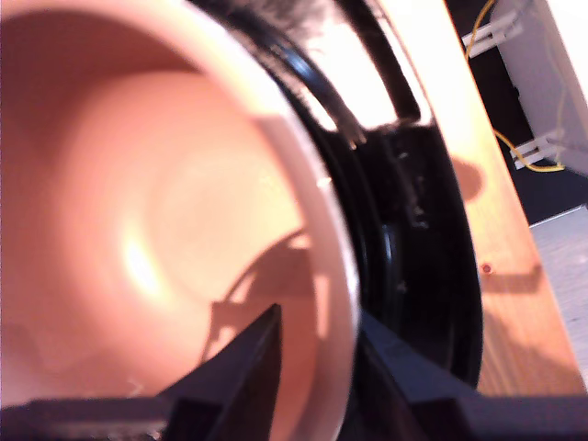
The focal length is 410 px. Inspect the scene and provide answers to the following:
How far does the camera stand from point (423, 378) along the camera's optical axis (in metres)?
0.08

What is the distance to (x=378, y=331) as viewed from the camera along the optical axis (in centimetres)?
10.8

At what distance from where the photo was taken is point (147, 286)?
0.18 meters

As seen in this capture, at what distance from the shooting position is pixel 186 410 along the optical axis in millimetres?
64

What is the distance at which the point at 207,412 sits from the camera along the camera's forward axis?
0.231ft

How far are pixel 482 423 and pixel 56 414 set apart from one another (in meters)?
0.06

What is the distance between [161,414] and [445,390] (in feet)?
0.17

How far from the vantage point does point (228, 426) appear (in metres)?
0.08

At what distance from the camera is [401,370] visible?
0.09 metres

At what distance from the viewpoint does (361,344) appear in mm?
108

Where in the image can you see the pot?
(166, 230)

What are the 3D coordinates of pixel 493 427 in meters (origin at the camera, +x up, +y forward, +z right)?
(-0.026, 0.052, 0.025)

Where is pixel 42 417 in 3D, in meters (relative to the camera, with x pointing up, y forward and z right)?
(-0.027, 0.057, -0.035)
